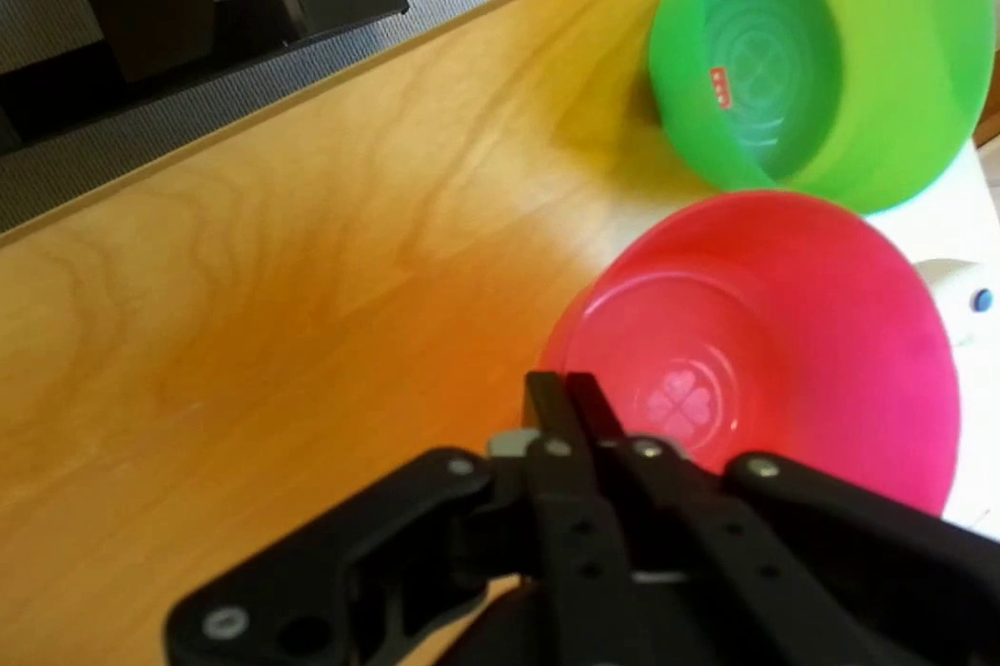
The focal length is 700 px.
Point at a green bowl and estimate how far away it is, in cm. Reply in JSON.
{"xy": [821, 91], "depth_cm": 26.9}
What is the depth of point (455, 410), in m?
0.241
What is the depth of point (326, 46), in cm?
92.6
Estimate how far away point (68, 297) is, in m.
0.203
